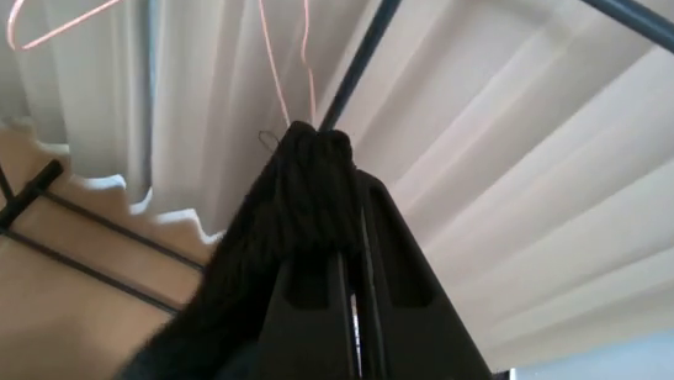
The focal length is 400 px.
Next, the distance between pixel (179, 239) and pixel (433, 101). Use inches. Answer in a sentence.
Measured point to point, pixel (179, 239) and pixel (433, 101) are 39.0 inches apart.
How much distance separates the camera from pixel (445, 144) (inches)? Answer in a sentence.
The depth of pixel (445, 144) is 32.4 inches.
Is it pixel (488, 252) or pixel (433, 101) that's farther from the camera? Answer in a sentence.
Depth comparison of pixel (488, 252) and pixel (433, 101): the farther is pixel (488, 252).
